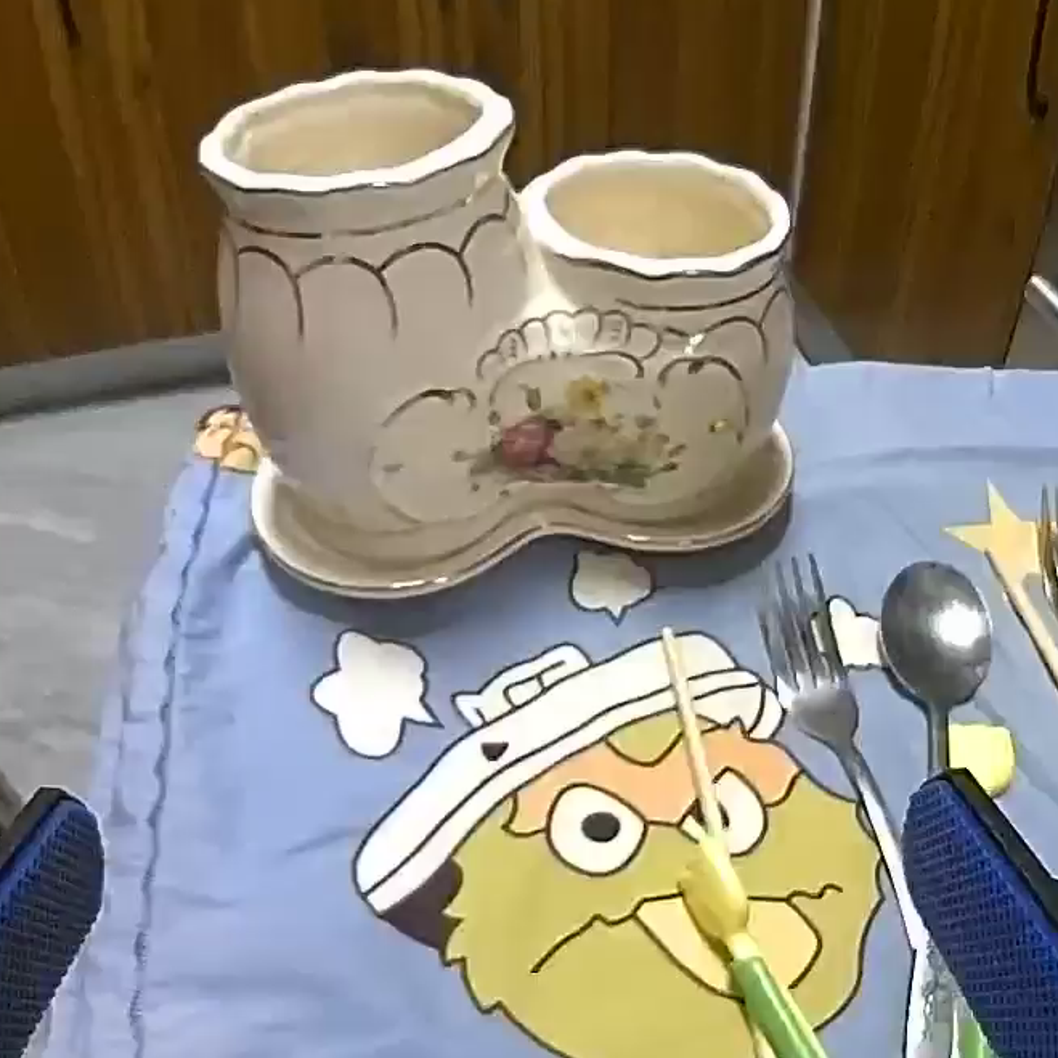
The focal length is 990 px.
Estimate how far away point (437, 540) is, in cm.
30.9
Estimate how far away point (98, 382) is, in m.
1.250
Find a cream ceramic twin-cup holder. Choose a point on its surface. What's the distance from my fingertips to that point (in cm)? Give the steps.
Where the fingertips would meet: at (502, 774), depth ≈ 13.1 cm
Cream ceramic twin-cup holder: at (504, 323), depth ≈ 26.5 cm
Forward = object depth − fingertip depth = 26.5 − 13.1 = 13.4 cm
Right of the fingertips ≈ 0.0 cm
Down from the fingertips ≈ -8.7 cm
Straight-line distance = √(forward² + right² + down²) = √(13.4² + 0.0² + (-8.7)²) = 16.0 cm
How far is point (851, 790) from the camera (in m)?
0.271
